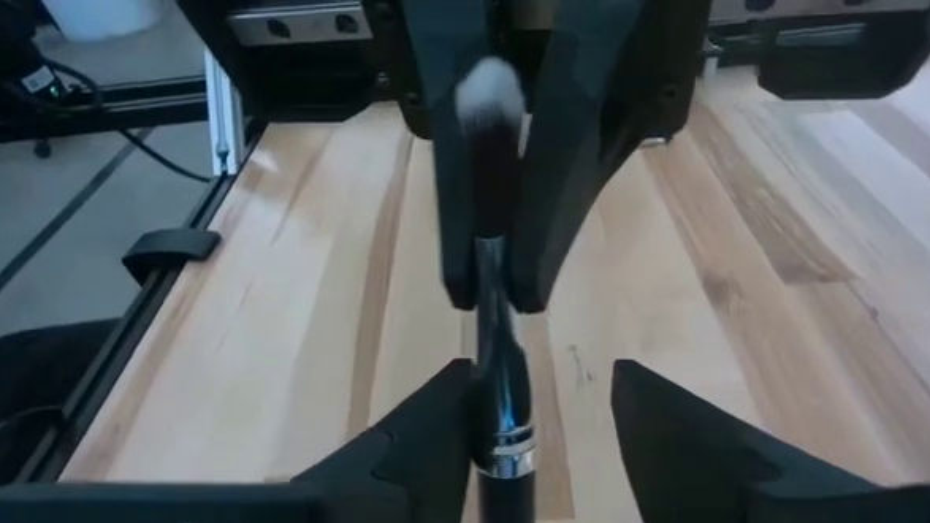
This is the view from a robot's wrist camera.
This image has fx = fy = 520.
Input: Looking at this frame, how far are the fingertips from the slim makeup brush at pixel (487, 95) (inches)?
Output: 2.3 in.
